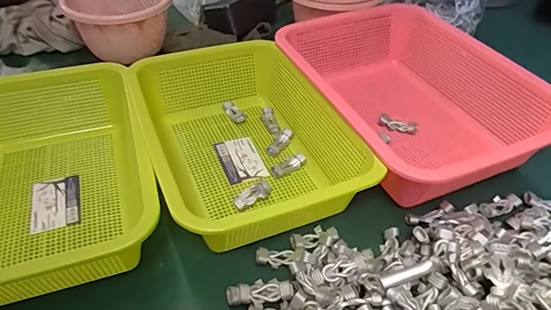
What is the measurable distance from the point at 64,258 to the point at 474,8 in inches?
25.51

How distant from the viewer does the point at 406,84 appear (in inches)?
23.22

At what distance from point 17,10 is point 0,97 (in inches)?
11.49

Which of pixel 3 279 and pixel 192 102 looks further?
pixel 192 102

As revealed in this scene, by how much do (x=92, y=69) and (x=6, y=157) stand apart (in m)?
0.137

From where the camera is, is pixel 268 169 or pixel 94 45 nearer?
pixel 268 169

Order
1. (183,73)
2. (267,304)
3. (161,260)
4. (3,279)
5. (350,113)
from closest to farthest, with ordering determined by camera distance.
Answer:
(3,279), (267,304), (161,260), (183,73), (350,113)

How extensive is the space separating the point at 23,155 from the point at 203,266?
26.0 cm

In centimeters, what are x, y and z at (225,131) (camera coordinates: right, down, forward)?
(-6.0, -2.7, 49.7)

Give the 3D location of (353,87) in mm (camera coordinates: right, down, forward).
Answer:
(109, -95, 587)

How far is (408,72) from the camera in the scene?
23.28 inches

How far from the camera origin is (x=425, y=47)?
579 mm

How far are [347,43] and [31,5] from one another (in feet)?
1.563

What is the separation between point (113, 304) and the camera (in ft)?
1.150

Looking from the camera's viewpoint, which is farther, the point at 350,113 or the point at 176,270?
the point at 350,113

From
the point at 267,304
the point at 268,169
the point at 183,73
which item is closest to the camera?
the point at 267,304

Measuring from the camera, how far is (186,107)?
51.6cm

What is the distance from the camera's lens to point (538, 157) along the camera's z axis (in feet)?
1.523

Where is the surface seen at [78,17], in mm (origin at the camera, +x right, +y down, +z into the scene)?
(-245, -170, 521)

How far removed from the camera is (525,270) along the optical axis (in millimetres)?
294

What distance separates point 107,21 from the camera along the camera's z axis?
52.1cm

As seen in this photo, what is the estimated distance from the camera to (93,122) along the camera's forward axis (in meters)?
0.486

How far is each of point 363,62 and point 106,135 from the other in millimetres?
352
